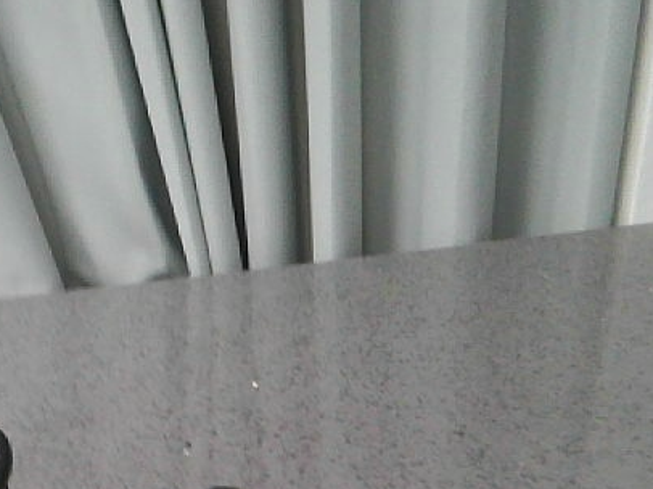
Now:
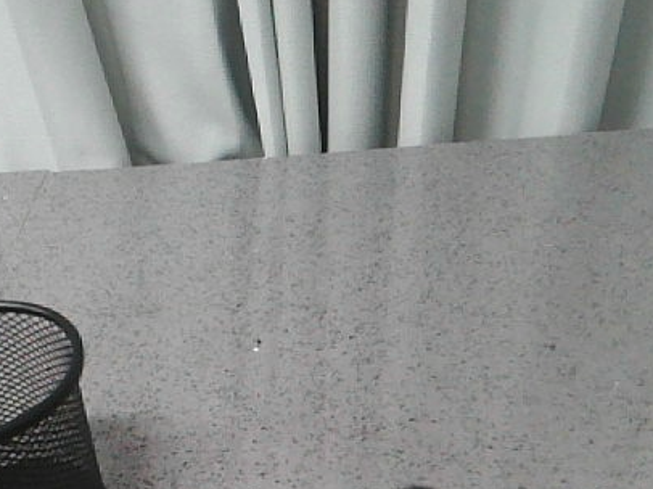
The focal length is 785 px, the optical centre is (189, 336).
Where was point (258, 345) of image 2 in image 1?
[188, 448]
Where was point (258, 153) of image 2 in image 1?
[183, 273]
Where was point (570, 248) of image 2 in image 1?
[471, 344]
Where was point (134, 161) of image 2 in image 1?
[67, 286]
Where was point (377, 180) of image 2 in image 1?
[294, 293]
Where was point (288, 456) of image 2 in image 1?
out of view
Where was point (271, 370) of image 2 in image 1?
[201, 471]
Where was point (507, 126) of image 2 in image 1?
[409, 238]
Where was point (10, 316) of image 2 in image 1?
out of view
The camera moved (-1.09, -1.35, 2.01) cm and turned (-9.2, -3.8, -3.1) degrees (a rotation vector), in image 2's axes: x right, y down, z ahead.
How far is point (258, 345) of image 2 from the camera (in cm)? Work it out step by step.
Same point in image 1: (188, 448)
Lens distortion: small
Corrected for the turn = (188, 448) rotated by (9.2, 3.8, 3.1) degrees = (237, 322)
Parallax in y = 322 - 345 = -23 px
Pixels from centre = 322 - 336 = -14 px
Depth = (focal length * move down - pixels from centre * move ahead) / parallax = (785 * (-1.35) - (-14) * 2.01) / (-23) = (-1059.75 - (-28.14)) / (-23) = -1031.61 / (-23) = 44.9 cm
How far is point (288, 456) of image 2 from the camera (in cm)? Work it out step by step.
Same point in image 1: out of view, so can't triangulate
Depth by eye: about 38.3 cm
